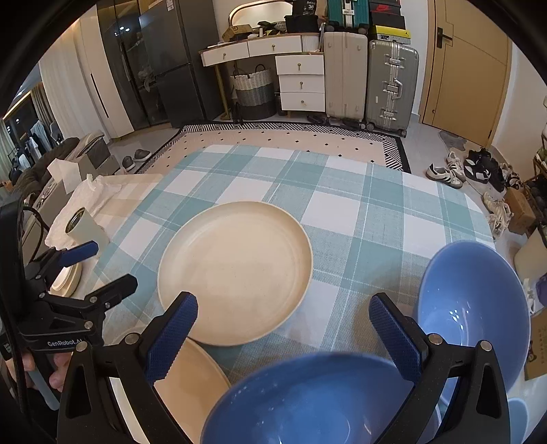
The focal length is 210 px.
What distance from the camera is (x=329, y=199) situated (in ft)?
1.017

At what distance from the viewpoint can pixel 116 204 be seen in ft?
1.695

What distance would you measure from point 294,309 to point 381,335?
11.2 centimetres

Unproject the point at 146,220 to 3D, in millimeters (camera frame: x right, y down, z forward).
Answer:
(-255, -30, 329)

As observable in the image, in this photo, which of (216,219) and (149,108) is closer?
(216,219)

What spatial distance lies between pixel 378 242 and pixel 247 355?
0.692ft

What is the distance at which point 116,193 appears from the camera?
55.9cm

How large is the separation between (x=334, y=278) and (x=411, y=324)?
16.2 cm

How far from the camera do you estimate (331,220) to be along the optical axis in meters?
0.285

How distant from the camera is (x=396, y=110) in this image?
110.6 cm

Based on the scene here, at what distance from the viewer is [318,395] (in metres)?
0.130

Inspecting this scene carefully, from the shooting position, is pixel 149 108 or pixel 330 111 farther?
pixel 149 108

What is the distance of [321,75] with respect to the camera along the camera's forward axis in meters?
1.111

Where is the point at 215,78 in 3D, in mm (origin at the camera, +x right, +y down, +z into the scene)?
(-627, -1432, 1429)

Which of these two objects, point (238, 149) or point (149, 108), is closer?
point (238, 149)

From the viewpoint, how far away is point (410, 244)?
24.9 cm

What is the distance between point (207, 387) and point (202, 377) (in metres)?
0.011
